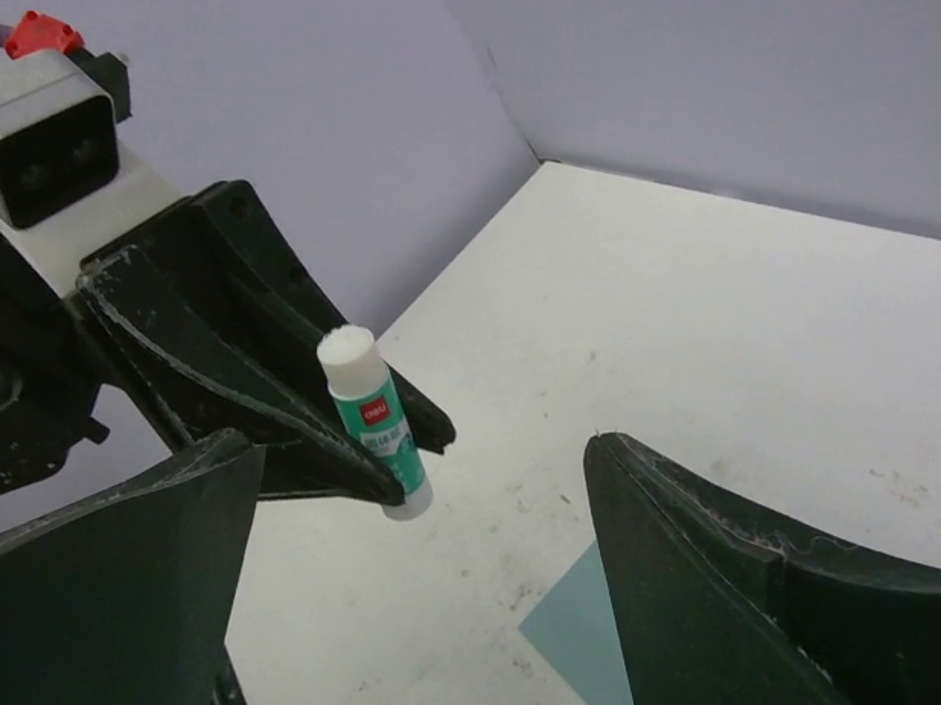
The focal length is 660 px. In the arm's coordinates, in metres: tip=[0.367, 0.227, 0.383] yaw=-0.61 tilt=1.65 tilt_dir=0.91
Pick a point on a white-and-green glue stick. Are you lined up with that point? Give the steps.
White-and-green glue stick: pixel (372, 416)
Spot straight below the gripper: below the picture
Error right in the picture ≈ -0.032 m
Error up in the picture ≈ 0.040 m
Picture right, in the arm's axes = (cos(yaw), sin(yaw)) = (cos(-0.61), sin(-0.61)) = (0.820, -0.573)
Picture up, in the arm's axes = (-sin(yaw), cos(yaw)) = (0.573, 0.820)
Move = error right · picture right + error up · picture up = -0.032 · (0.820, -0.573) + 0.040 · (0.573, 0.820) = (-0.003, 0.051) m
Goal = tip + move = (0.367, 0.227) + (-0.003, 0.051) = (0.364, 0.278) m
Distance to move = √((-0.003)² + 0.051²) = 0.051 m
Lined up (within 0.02 m)? 0.051 ≥ 0.02, so no
